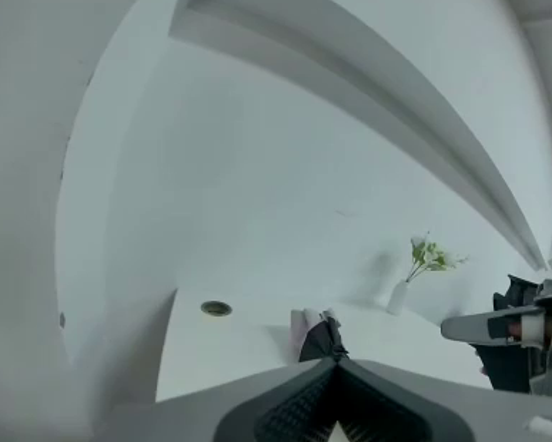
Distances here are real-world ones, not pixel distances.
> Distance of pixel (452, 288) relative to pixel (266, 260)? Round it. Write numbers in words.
one hundred five centimetres
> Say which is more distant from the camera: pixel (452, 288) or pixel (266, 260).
pixel (452, 288)
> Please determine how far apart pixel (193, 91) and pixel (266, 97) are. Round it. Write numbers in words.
seventeen centimetres
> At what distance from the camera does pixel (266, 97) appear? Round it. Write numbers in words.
fifty-two centimetres
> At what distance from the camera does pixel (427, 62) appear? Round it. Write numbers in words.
forty-six centimetres
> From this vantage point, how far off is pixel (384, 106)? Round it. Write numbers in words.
sixty-one centimetres
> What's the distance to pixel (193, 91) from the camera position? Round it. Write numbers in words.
forty-eight centimetres
